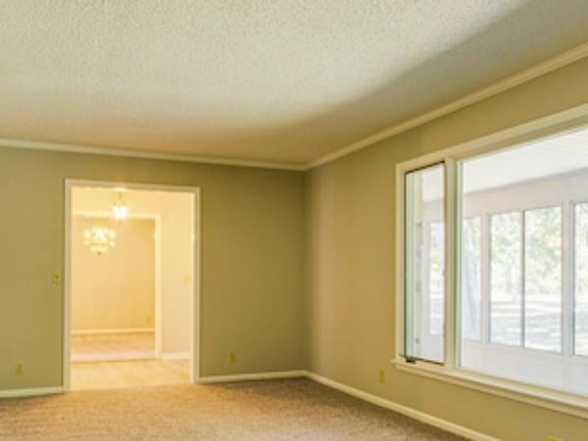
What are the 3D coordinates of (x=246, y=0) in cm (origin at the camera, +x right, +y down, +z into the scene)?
(-25, -111, 295)

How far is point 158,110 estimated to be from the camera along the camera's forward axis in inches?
187

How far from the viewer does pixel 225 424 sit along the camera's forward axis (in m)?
4.41

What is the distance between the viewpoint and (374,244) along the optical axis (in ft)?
17.8

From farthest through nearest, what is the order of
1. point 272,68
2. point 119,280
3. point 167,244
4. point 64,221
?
point 119,280, point 167,244, point 64,221, point 272,68

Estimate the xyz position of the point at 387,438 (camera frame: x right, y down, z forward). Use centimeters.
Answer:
(73, 170, 402)

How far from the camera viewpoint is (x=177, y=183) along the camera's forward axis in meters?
6.39

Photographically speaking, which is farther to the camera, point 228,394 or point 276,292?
point 276,292

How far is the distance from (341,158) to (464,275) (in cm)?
218

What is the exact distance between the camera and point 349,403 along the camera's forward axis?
519cm

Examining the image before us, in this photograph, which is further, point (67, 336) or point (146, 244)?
point (146, 244)

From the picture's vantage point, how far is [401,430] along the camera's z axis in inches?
166

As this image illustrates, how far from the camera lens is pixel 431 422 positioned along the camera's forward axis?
4.36 metres

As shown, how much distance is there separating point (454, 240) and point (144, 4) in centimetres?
284

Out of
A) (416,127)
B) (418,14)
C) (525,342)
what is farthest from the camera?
(525,342)

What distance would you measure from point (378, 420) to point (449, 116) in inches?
104

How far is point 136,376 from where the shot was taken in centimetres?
668

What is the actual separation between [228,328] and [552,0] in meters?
4.76

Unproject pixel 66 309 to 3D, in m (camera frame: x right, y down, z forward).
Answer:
(-2.48, 0.99, 5.81)

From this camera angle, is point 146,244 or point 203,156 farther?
point 146,244

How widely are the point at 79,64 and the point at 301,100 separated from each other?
5.48ft

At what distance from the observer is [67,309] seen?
5.80 m

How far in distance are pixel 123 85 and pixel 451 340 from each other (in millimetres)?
3222
